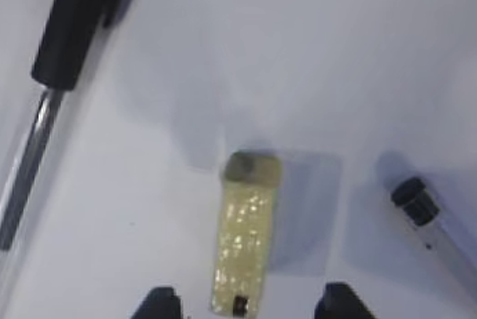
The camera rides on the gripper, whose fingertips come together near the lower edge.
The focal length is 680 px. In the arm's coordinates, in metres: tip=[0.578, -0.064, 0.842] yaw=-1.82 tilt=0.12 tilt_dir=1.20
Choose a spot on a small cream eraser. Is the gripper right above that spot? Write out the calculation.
Small cream eraser: pixel (246, 232)
Spot straight below the gripper: (256, 233)
Error right in the image ~ -0.002 m
Error up in the image ~ 0.000 m
Image right, in the arm's axes = (cos(yaw), sin(yaw)) = (cos(-1.82), sin(-1.82)) = (-0.247, -0.969)
Image up, in the arm's axes = (-sin(yaw), cos(yaw)) = (0.969, -0.247)
Move = error right * image right + error up * image up = -0.002 * (-0.247, -0.969) + 0.000 * (0.969, -0.247) = (0.000, 0.002) m
New position = tip + move = (0.578, -0.064) + (0.000, 0.002) = (0.578, -0.062) m
Distance to move = sqrt(0.000**2 + 0.002**2) = 0.002 m
Lined up (within 0.02 m)? 0.002 < 0.02, so yes
